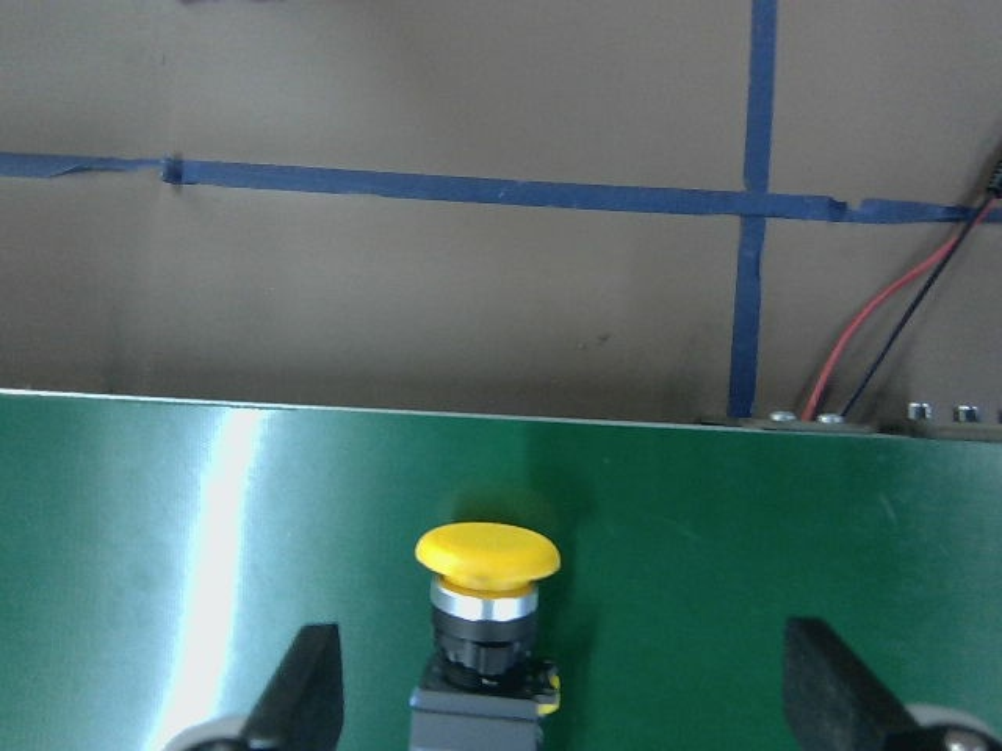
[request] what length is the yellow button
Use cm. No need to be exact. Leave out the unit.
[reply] 4
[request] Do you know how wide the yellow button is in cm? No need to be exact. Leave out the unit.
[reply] 2
